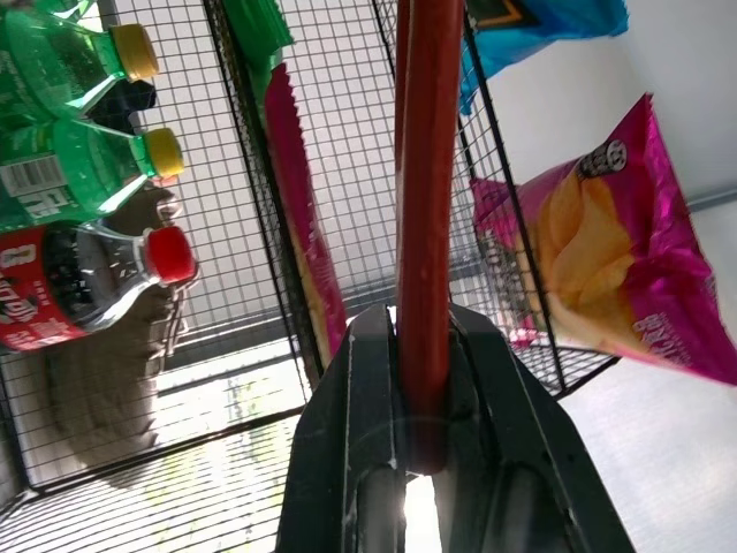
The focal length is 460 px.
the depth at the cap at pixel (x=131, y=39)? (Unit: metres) 0.260 m.
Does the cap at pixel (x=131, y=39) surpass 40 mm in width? No.
